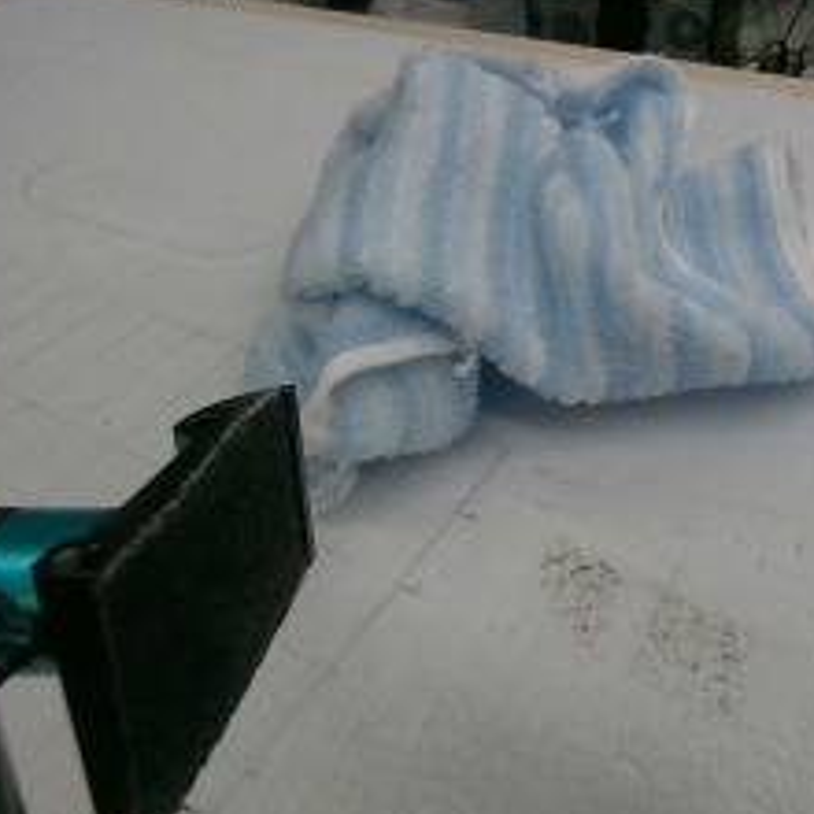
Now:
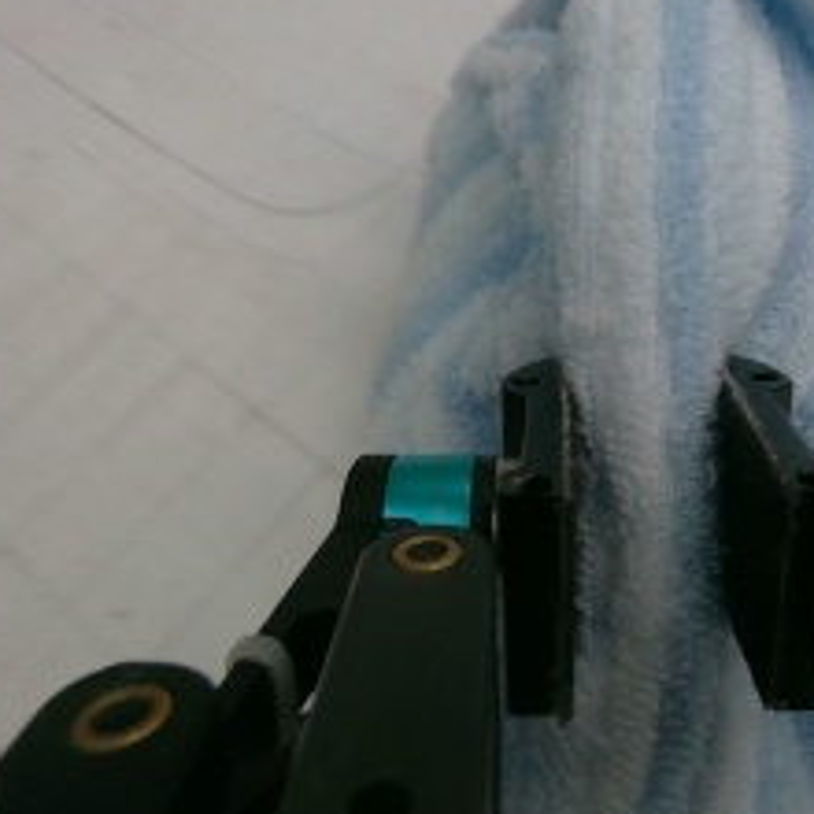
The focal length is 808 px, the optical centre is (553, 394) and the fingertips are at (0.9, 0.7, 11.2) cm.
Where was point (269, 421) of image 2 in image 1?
[207, 333]
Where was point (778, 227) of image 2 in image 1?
[496, 168]
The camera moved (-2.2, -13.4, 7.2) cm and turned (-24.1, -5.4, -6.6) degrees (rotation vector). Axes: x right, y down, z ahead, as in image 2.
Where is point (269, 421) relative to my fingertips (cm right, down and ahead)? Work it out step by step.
Match in image 1: (207, 333)
Lens distortion: small
Without the rotation = (207, 333) rotated by (24.1, 5.4, 6.6) degrees = (284, -75)
Disparity in y = -75 - 421 = -496 px
Pixels from centre = -75 - 394 = -469 px
Depth = (focal length · move down - pixels from centre · move ahead) / disparity = (808 · (-13.4) - (-469) · 7.2) / (-496) = (-10827.2 - (-3376.8)) / (-496) = -7450.4 / (-496) = 15.0 cm
Right of the camera = (x - centre x) · depth / focal length = (269 - 553) · 15.0 / 808 = -5.3 cm
Down from the camera = (y - centre y) · depth / focal length = (421 - 394) · 15.0 / 808 = 0.5 cm
From the fingertips = (right, down, depth) - fingertips = (-5.3, 0.5, 15.0) - (0.9, 0.7, 11.2) = (-6.2, -0.2, 3.8) cm
Between the fingers? no
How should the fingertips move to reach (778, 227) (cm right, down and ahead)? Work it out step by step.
Match in image 1: (496, 168)
Lens distortion: small
Without the rotation = (496, 168) rotated by (24.1, 5.4, 6.6) degrees = (625, -278)
Disparity in y = -278 - 227 = -505 px
Pixels from centre = -278 - 394 = -672 px
Depth = (focal length · move down - pixels from centre · move ahead) / disparity = (808 · (-13.4) - (-672) · 7.2) / (-505) = (-10827.2 - (-4838.4)) / (-505) = -5988.8 / (-505) = 11.9 cm
Right of the camera = (x - centre x) · depth / focal length = (778 - 553) · 11.9 / 808 = 3.3 cm
Down from the camera = (y - centre y) · depth / focal length = (227 - 394) · 11.9 / 808 = -2.5 cm
From the fingertips = (right, down, depth) - fingertips = (3.3, -2.5, 11.9) - (0.9, 0.7, 11.2) = (2.4, -3.2, 0.7) cm
Between the fingers? no
